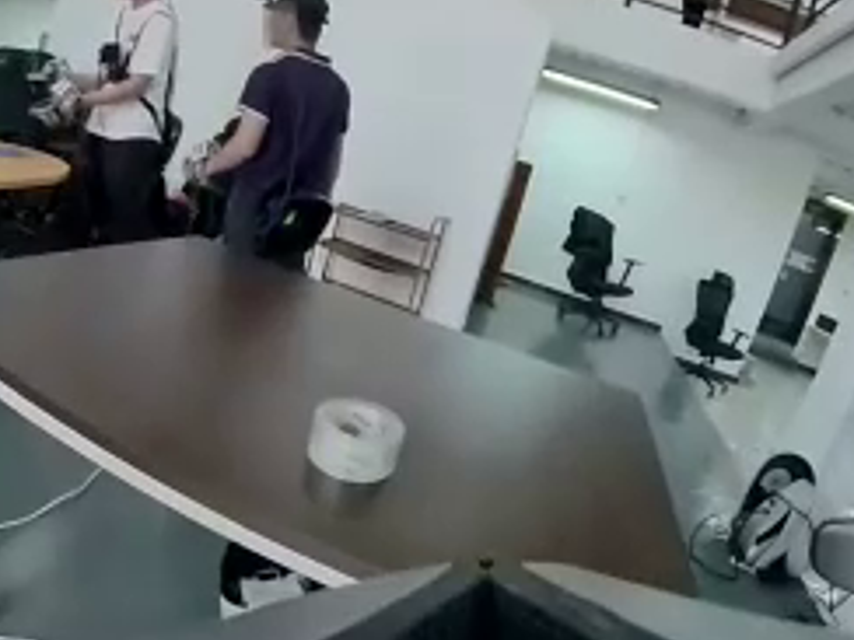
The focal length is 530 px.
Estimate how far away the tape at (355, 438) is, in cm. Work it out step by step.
True span ≈ 11.1 cm
Edges: (309, 431), (400, 454)
Apparent span = √((400 − 309)² + (454 − 431)²) = 94 px
Depth = focal length × true span / apparent span = 530 × 11.1 / 94 = 62.6 cm
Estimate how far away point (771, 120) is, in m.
4.76
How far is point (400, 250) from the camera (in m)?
3.26
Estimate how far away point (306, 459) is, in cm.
60.0
